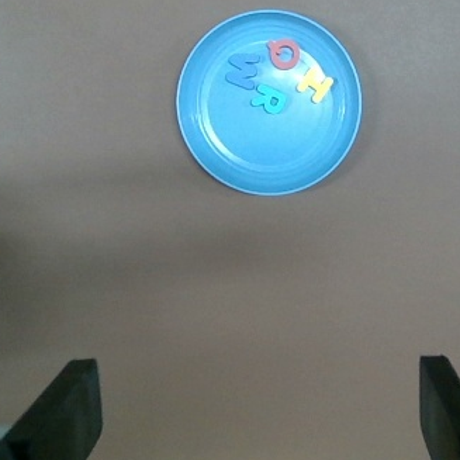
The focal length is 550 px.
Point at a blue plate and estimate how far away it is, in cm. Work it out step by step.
Position in the image: (270, 97)
Edges: (176, 102), (360, 102)
Size in pixels = 360 − 176 = 184 px
Real size ≈ 19.8 cm
Depth = focal length × real size ÷ size in pixels = 550 × 19.8 ÷ 184 = 59.2 cm
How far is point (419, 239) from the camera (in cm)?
61.9
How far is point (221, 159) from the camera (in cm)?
60.0
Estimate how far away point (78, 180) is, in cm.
61.8
